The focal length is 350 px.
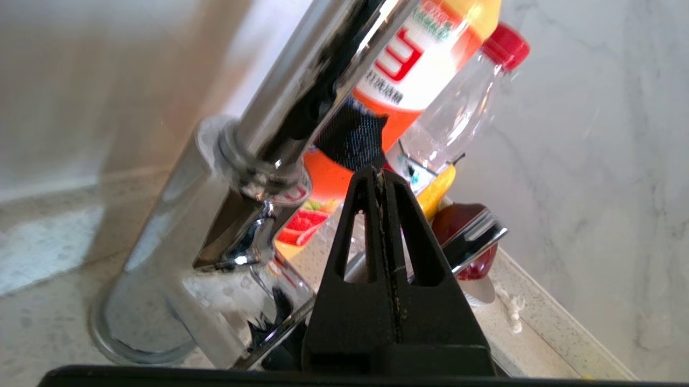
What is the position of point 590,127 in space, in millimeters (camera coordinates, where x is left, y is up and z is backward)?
(-274, 73, -385)

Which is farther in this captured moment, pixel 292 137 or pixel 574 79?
pixel 574 79

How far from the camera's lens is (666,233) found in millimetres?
382

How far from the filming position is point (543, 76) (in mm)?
391

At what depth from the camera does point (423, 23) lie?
6.19 inches

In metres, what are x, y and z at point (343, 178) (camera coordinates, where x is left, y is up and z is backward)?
(0.002, 0.008, -0.202)

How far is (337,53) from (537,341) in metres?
0.471

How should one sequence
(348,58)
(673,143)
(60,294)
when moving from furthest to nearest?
(673,143) > (60,294) > (348,58)

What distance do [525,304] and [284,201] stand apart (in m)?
0.439

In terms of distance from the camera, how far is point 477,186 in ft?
1.475

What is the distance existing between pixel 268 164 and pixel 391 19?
0.059m

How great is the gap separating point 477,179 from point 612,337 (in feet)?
0.848

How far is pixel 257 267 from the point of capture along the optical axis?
130mm

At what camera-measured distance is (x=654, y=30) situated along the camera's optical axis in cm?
34.5

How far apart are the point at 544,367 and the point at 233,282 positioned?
16.38 inches

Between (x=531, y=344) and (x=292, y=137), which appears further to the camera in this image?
(x=531, y=344)

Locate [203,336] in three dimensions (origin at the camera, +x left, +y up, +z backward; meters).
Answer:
(0.050, -0.050, -0.121)

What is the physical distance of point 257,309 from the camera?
0.398ft

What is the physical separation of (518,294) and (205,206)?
0.448 meters

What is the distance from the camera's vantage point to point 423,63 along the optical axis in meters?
0.166

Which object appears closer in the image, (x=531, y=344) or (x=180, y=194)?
(x=180, y=194)

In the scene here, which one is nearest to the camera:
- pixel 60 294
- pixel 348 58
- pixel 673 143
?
pixel 348 58

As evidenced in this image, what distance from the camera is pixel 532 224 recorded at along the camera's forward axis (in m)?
0.435
